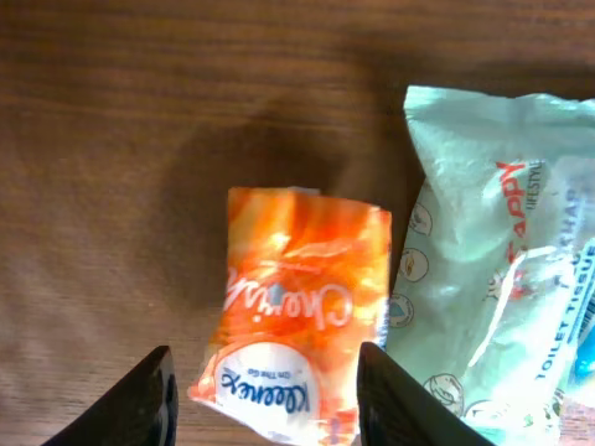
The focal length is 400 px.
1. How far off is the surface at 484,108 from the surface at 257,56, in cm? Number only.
7.6
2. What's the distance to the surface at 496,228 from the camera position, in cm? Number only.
12.0
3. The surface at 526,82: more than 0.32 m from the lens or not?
no
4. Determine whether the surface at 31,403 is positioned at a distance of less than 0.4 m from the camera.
yes
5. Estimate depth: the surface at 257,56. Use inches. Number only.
5.6
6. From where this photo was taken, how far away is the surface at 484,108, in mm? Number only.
125
